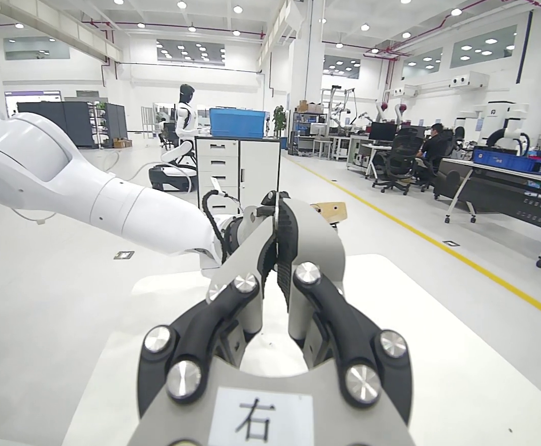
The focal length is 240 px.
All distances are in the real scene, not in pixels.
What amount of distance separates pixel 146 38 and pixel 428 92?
739.6cm

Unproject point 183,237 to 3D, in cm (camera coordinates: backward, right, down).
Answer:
(-35.8, -12.8, 1.9)

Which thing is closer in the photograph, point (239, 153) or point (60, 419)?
point (60, 419)

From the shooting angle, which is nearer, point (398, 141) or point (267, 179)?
point (267, 179)

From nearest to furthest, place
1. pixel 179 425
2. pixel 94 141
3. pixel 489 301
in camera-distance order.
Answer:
1. pixel 179 425
2. pixel 489 301
3. pixel 94 141

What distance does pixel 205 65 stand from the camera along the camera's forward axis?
6.034 meters

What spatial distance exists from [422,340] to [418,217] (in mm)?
2944

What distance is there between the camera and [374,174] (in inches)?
182.66

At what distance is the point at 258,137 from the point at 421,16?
574.2 cm

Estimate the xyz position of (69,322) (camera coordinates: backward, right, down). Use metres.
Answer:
(-1.126, -0.998, 0.495)

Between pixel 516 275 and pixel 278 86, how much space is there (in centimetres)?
637.5

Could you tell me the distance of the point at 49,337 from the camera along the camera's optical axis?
1.031 metres

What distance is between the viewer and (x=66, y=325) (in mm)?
1100

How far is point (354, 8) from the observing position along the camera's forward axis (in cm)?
473.6

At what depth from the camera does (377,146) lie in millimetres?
4456

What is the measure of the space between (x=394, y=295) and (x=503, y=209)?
2.697 meters

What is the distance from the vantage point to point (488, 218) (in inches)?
113.41

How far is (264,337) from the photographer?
39.0 centimetres

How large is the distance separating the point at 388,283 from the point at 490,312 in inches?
57.49

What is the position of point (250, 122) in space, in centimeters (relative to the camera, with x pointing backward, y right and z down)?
(-186.1, -14.9, -80.4)

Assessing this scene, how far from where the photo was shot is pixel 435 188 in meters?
3.506

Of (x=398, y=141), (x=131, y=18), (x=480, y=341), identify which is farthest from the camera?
(x=131, y=18)

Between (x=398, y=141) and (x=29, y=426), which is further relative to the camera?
(x=398, y=141)
